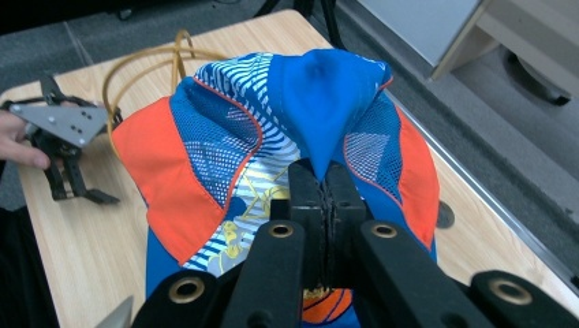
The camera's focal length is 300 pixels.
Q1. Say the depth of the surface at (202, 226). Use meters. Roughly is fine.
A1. 0.13 m

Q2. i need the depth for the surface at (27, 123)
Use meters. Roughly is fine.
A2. 0.36 m

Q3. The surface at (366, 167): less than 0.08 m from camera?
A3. no

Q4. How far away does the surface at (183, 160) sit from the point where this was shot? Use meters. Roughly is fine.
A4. 0.14 m

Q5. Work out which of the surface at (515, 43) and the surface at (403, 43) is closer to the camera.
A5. the surface at (515, 43)

